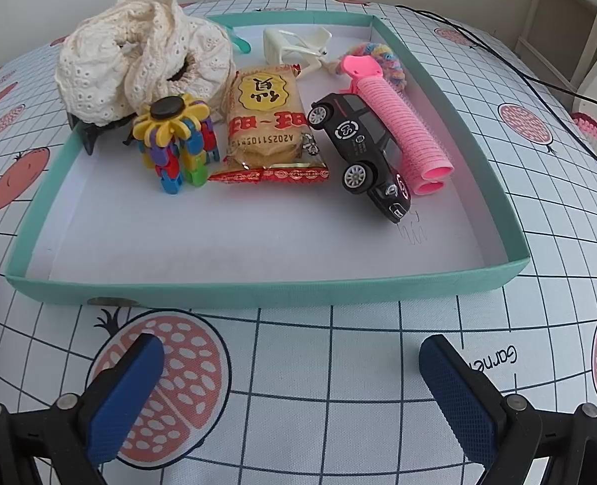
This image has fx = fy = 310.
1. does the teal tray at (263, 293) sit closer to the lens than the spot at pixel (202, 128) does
yep
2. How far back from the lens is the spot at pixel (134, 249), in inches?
5.2 inches
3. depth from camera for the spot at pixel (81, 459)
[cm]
4.0 centimetres
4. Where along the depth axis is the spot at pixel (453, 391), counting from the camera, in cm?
7.8 centimetres
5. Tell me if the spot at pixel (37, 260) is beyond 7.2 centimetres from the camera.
yep
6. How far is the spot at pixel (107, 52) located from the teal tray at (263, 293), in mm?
140 millimetres
